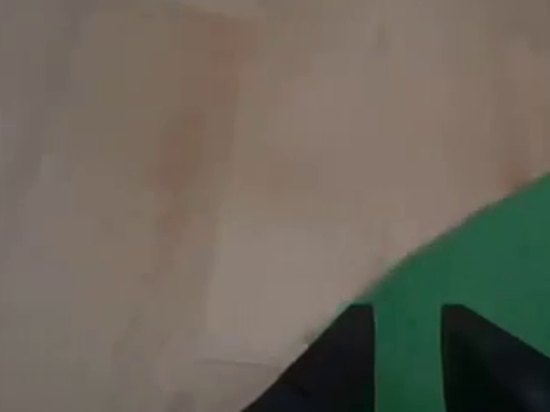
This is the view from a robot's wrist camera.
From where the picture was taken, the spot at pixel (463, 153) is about 15.6 cm away.
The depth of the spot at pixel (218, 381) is 11.9 cm.
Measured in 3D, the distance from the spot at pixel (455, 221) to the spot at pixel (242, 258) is 5.7 cm.
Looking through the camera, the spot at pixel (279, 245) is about 13.5 cm away.
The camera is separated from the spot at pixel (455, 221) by 14.5 cm.
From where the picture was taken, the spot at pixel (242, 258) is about 13.2 cm away.
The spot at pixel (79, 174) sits 13.6 cm from the camera.
